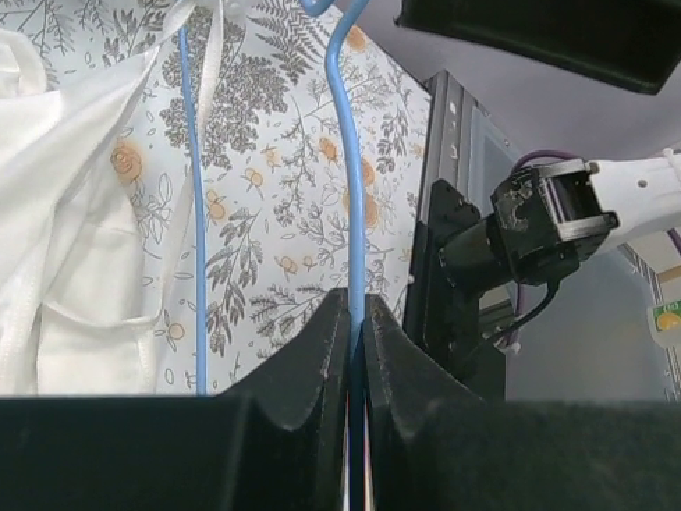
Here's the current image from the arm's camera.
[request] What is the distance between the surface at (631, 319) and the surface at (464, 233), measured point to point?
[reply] 17.8 inches
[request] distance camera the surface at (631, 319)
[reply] 31.0 inches
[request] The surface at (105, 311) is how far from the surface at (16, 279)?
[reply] 1.8 inches
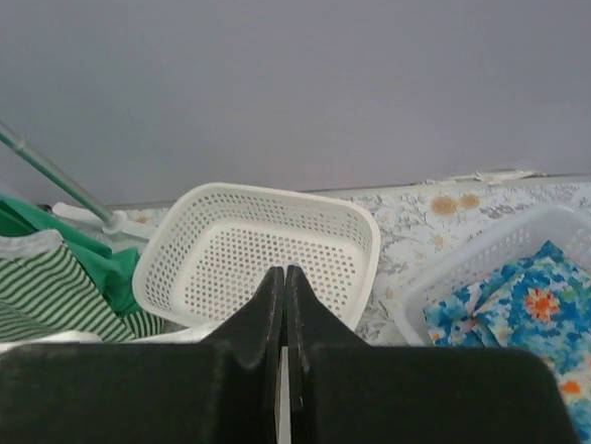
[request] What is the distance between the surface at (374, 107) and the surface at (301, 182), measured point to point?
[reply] 8.3 inches
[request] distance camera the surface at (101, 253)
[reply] 24.7 inches
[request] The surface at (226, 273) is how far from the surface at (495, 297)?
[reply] 15.9 inches
